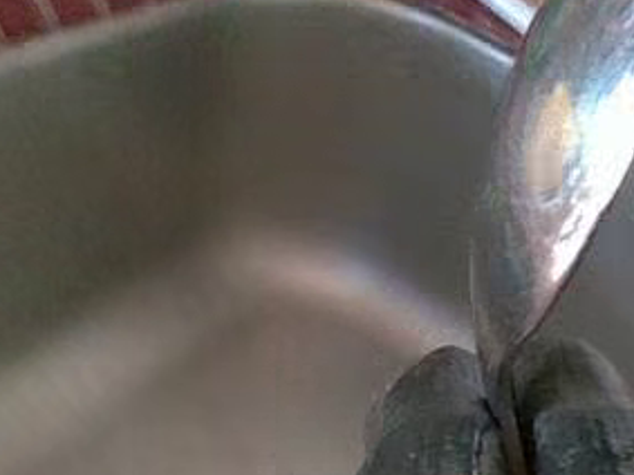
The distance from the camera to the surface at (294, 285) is 41.6 cm.
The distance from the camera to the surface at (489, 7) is 35.7 cm.
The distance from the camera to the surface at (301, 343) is 40.5 cm.
